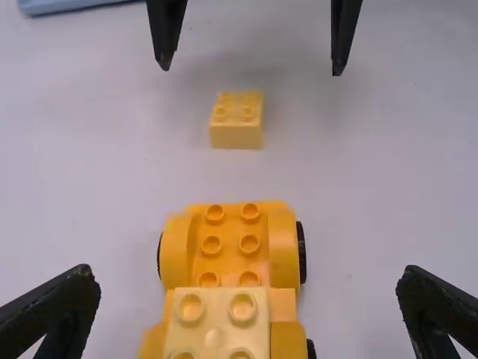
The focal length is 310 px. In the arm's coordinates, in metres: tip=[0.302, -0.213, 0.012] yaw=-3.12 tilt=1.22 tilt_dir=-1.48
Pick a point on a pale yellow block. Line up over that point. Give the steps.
Pale yellow block: pixel (216, 316)
Going straight down, the gripper lands at: (252, 299)
Error right in the image ≈ -0.012 m
Error up in the image ≈ -0.005 m
Image right, in the arm's axes = (cos(yaw), sin(yaw)) = (cos(-3.12), sin(-3.12)) = (-1.000, -0.022)
Image up, in the arm's axes = (-sin(yaw), cos(yaw)) = (0.022, -1.000)
Move = error right × image right + error up × image up = -0.012 × (-1.000, -0.022) + (-0.005) × (0.022, -1.000) = (0.012, 0.005) m
New position = tip + move = (0.302, -0.213) + (0.012, 0.005) = (0.314, -0.208) m
Distance to move = √(0.012² + 0.005²) = 0.013 m
Lined up to begin with (within 0.02 m)? 0.013 < 0.02, so yes
